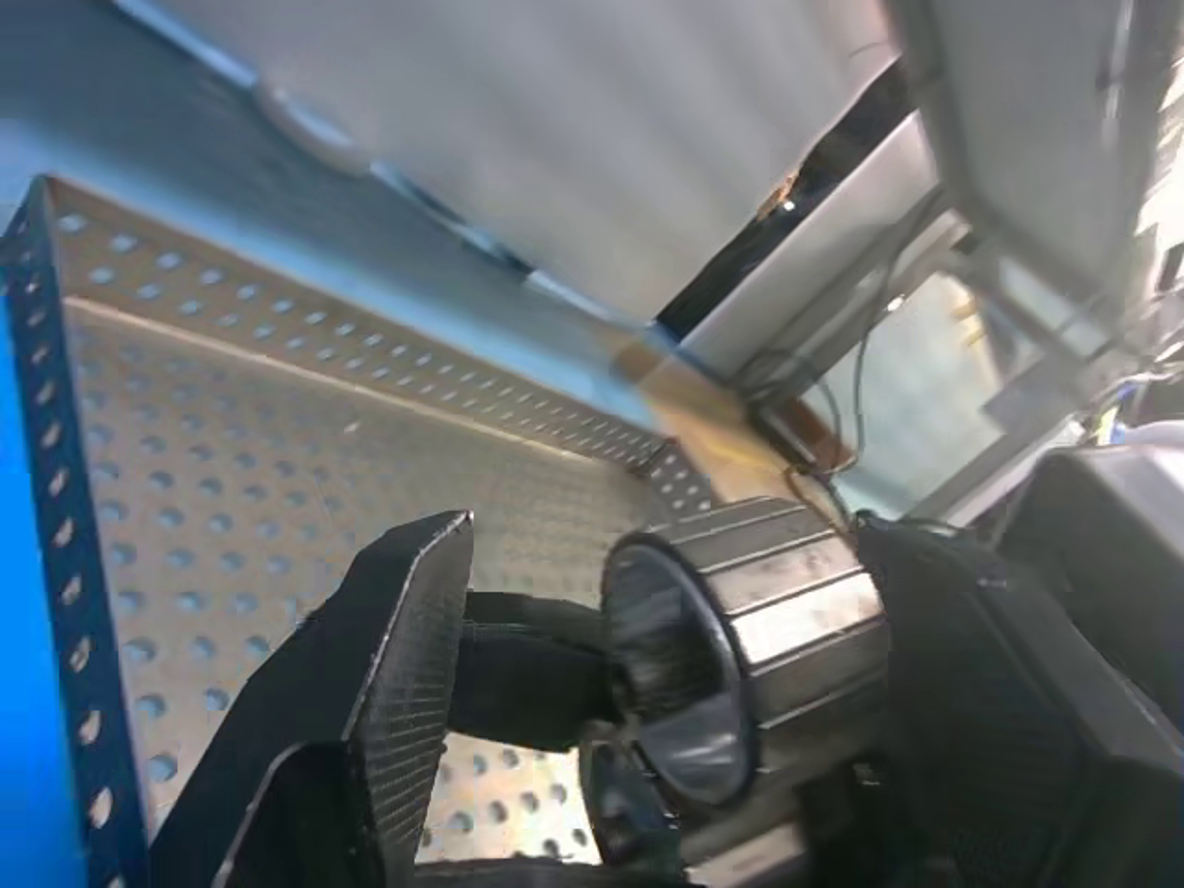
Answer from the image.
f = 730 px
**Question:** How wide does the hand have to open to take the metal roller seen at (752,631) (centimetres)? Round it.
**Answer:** 4

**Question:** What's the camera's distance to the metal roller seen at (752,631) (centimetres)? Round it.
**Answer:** 9

